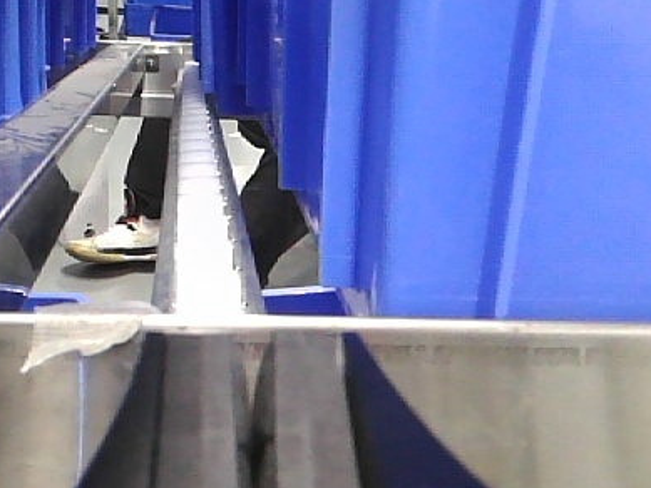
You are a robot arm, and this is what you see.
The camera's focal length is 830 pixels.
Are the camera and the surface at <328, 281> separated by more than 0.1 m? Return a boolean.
True
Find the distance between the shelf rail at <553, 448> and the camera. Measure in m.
0.204 m.
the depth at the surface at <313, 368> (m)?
0.100 m.
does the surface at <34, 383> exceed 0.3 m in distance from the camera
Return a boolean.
False
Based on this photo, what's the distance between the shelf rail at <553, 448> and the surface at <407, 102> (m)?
0.086 m.
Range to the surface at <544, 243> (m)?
0.216 m.
